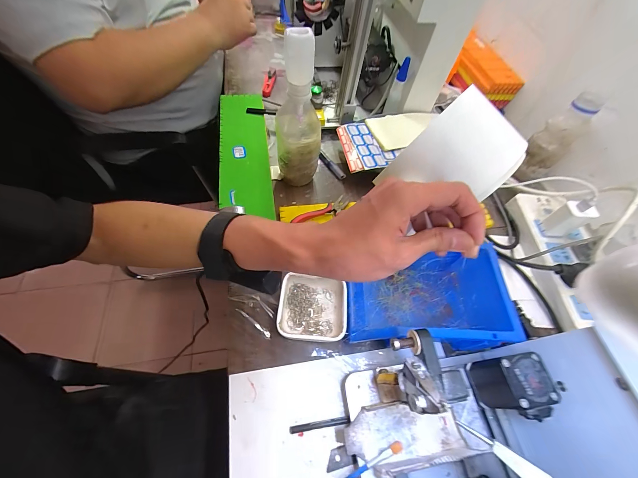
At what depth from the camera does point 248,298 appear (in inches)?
13.98

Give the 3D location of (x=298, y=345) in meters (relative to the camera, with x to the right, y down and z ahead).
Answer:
(-0.025, 0.130, 0.331)

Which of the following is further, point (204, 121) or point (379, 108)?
point (204, 121)

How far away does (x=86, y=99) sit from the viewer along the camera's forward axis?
15.98 inches

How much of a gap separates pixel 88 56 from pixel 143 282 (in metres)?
0.856

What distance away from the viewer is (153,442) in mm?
348

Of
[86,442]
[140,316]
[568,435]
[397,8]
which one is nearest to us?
[568,435]

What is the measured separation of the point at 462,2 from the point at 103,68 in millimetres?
515

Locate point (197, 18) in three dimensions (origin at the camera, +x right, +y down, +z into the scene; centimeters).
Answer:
(-22.9, -41.6, 51.1)

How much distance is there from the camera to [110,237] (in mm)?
268

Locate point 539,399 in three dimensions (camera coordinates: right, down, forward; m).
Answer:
(0.185, 0.135, 0.228)

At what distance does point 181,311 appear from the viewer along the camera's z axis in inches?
40.68

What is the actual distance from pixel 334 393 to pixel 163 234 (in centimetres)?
25.0

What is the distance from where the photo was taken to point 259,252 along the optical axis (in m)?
0.221

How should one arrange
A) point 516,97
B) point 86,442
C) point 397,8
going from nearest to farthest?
point 86,442 < point 397,8 < point 516,97

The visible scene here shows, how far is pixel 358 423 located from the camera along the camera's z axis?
27.8 cm

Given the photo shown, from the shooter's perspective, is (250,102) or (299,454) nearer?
(299,454)

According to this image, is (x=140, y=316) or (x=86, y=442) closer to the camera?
(x=86, y=442)

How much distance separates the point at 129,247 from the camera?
0.272m

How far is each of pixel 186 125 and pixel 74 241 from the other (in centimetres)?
43.7

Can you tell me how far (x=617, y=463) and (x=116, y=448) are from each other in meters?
0.503

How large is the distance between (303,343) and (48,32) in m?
0.511

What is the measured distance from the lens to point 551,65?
483mm
